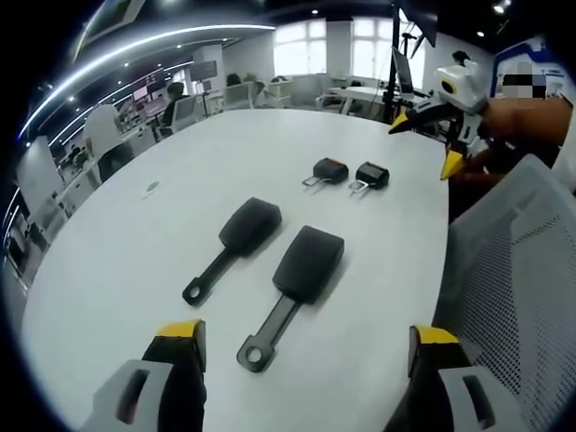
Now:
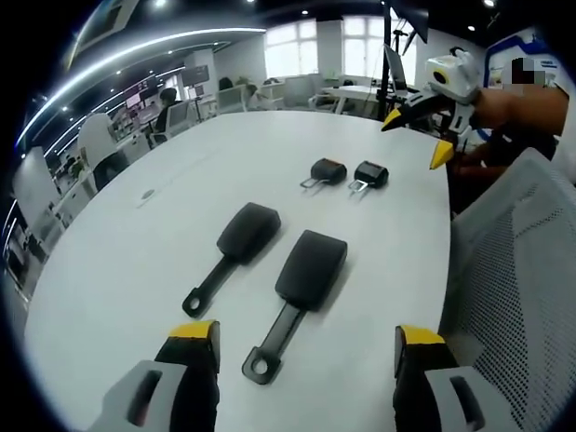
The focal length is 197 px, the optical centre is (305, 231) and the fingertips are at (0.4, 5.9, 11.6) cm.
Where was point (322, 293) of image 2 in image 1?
[318, 287]
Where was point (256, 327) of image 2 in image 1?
[251, 316]
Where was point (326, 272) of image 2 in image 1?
[322, 266]
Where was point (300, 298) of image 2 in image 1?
[296, 290]
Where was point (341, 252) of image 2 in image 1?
[338, 248]
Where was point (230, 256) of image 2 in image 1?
[231, 248]
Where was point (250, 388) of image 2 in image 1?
[244, 376]
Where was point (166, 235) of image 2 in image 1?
[169, 226]
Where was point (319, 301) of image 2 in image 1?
[315, 294]
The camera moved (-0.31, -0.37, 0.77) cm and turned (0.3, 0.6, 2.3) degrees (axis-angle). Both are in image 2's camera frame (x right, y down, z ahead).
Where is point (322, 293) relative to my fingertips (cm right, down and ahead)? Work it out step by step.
In image 1: (318, 287)
Lens distortion: small
Without the rotation = (318, 287) rotated by (-0.3, -0.6, -2.3) degrees = (318, 288)
Disparity in y = 288 - 293 = -5 px, too small to triangulate
Depth ≈ 16.6 cm
Right of the camera ≈ 1.5 cm
Down from the camera ≈ 5.4 cm
From the fingertips = (right, down, depth) - fingertips = (1.5, 5.4, 16.6) - (0.4, 5.9, 11.6) = (1.1, -0.5, 5.0) cm
Would closing now pinch that exact spot? no
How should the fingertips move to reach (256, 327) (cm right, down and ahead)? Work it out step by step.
In image 1: (251, 316)
Lens distortion: too large to triangulate
Depth ≈ 16.4 cm
Right of the camera ≈ -4.5 cm
Down from the camera ≈ 8.9 cm
From the fingertips = (right, down, depth) - fingertips = (-4.5, 8.9, 16.4) - (0.4, 5.9, 11.6) = (-4.9, 3.0, 4.8) cm
Would closing now pinch that exact spot? no
